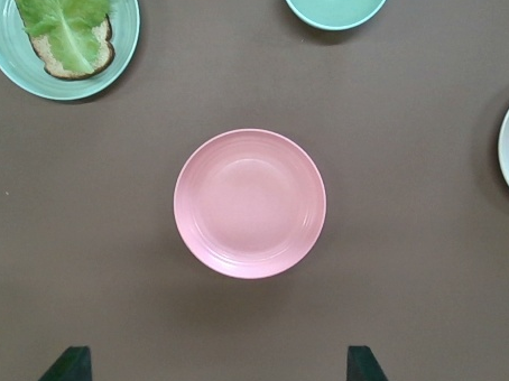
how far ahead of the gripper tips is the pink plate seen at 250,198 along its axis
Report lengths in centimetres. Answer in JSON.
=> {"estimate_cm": 42.4}
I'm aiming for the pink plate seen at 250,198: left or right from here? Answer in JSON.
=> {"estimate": "right"}
